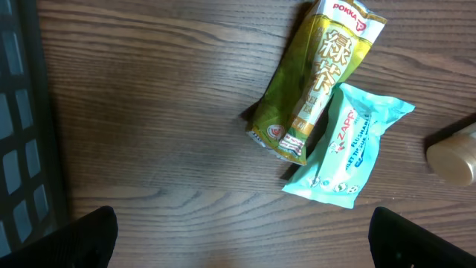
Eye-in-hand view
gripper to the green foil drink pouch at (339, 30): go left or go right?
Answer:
right
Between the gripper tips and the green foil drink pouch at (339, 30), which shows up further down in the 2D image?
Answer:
The gripper tips.
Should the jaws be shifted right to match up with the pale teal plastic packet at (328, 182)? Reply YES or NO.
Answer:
YES.
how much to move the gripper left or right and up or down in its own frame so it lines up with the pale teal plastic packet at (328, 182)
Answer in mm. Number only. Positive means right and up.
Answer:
(87, -71)
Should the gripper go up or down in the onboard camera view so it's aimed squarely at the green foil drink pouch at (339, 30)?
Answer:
up
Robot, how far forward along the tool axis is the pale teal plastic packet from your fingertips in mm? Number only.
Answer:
118
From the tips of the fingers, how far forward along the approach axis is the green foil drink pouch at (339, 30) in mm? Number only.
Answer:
117
